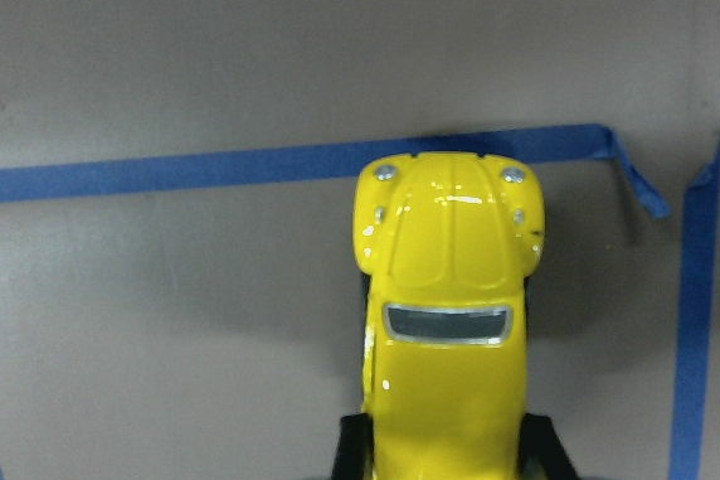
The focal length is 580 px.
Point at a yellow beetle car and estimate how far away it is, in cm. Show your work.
Location: (446, 296)
Endpoints: (364, 343), (526, 343)
Span in the image = 526 - 364 = 162 px
Physical span: about 3.9 cm
Distance from the camera = focal length * physical span / span in the image = 580 * 3.9 / 162 = 14.0 cm
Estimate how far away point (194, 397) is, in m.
0.195
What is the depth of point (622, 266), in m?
0.176
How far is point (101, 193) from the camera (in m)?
0.176
